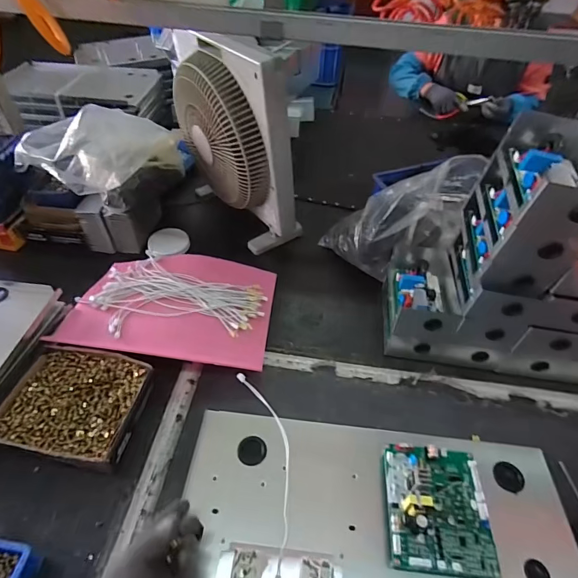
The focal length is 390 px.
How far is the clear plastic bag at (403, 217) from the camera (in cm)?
80.1
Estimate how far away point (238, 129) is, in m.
0.794
